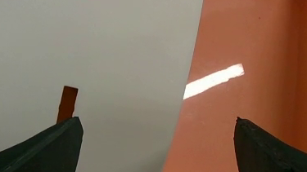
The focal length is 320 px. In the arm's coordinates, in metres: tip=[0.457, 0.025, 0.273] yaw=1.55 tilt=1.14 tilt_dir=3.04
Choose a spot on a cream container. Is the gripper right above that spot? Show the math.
Cream container: pixel (28, 12)
Spot straight below the gripper: (150, 130)
Gap right in the picture ~ -0.062 m
Gap up in the picture ~ 0.056 m
Picture right, in the arm's axes = (cos(yaw), sin(yaw)) = (cos(1.55), sin(1.55)) = (0.021, 1.000)
Picture up, in the arm's axes = (-sin(yaw), cos(yaw)) = (-1.000, 0.021)
Move = gap right * picture right + gap up * picture up = -0.062 * (0.021, 1.000) + 0.056 * (-1.000, 0.021) = (-0.057, -0.061) m
Target = tip + move = (0.457, 0.025) + (-0.057, -0.061) = (0.400, -0.036) m
Distance to move = sqrt((-0.057)**2 + (-0.061)**2) = 0.083 m
Lined up (within 0.02 m)? 0.083 >= 0.02, so no
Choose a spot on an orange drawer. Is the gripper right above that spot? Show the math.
Orange drawer: pixel (256, 53)
Spot straight below the gripper: (150, 130)
Gap right in the picture ~ 0.096 m
Gap up in the picture ~ 0.073 m
Picture right, in the arm's axes = (cos(yaw), sin(yaw)) = (cos(1.55), sin(1.55)) = (0.021, 1.000)
Picture up, in the arm's axes = (-sin(yaw), cos(yaw)) = (-1.000, 0.021)
Move = gap right * picture right + gap up * picture up = 0.096 * (0.021, 1.000) + 0.073 * (-1.000, 0.021) = (-0.071, 0.098) m
Target = tip + move = (0.457, 0.025) + (-0.071, 0.098) = (0.386, 0.123) m
Distance to move = sqrt((-0.071)**2 + 0.098**2) = 0.121 m
Lined up (within 0.02 m)? 0.121 >= 0.02, so no
